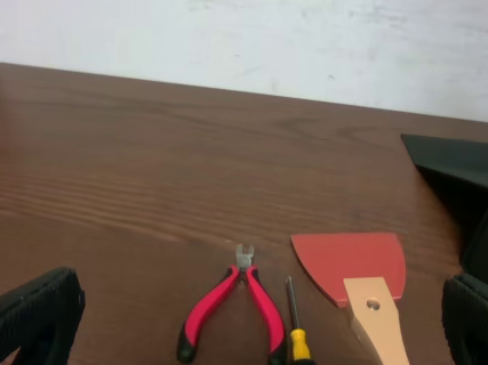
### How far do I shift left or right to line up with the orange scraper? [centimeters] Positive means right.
+7.4

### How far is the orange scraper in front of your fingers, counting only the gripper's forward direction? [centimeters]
16.5

